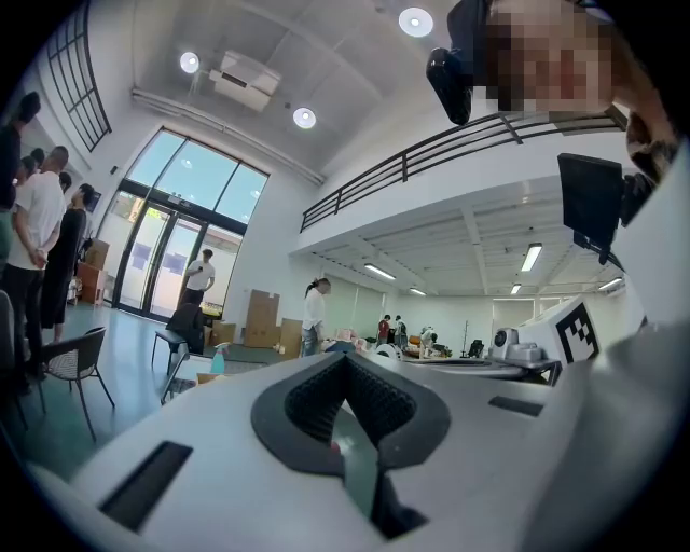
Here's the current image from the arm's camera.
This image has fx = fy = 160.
**Report the point-to-point distance between the surface at (x=490, y=244) and the surface at (x=236, y=265). [metres] Leave out the unit.**
4.87

**Report the depth value at the surface at (x=454, y=312). [metres] Leave out the unit.**
5.28

**What's the spatial distance between the surface at (x=421, y=257) and the surface at (x=385, y=285)? [metres] Leave out the unit.**
3.42

